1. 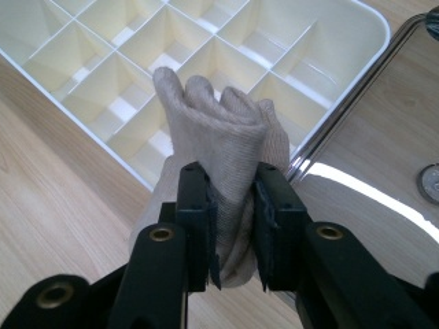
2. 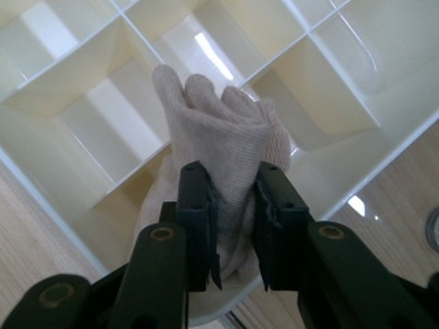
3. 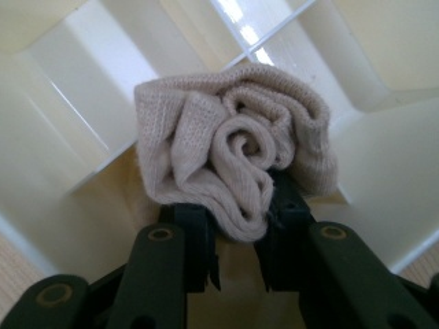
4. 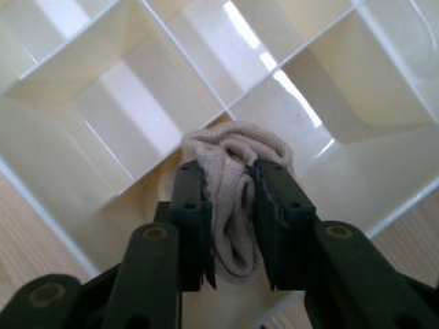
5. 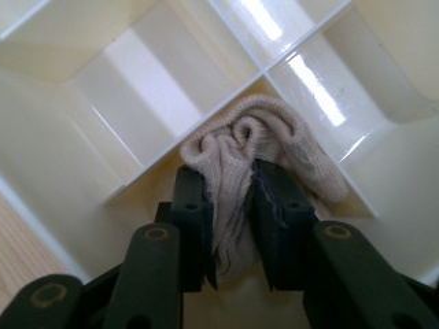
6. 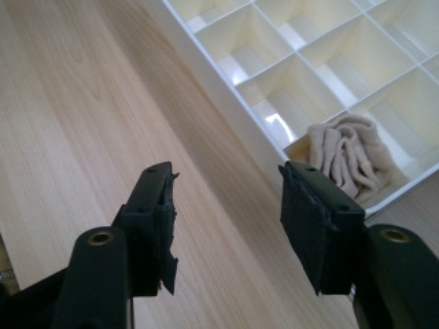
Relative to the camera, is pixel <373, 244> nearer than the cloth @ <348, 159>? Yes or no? Yes
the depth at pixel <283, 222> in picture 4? 7.2 cm
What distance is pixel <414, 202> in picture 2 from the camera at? 20.5 cm
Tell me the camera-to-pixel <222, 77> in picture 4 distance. 16.0 cm
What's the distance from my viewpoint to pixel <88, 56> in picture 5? 12.8 cm
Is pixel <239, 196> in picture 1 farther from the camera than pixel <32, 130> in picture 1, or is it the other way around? Pixel <32, 130> in picture 1
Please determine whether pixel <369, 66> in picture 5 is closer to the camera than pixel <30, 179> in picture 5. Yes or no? No
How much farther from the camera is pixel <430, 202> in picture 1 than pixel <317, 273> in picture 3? 18.7 cm
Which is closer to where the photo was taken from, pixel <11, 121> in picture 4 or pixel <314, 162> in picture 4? Pixel <11, 121> in picture 4
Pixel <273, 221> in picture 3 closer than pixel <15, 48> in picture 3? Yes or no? Yes
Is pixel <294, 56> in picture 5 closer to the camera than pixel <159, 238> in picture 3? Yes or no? No
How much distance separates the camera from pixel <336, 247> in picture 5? 6.2 cm
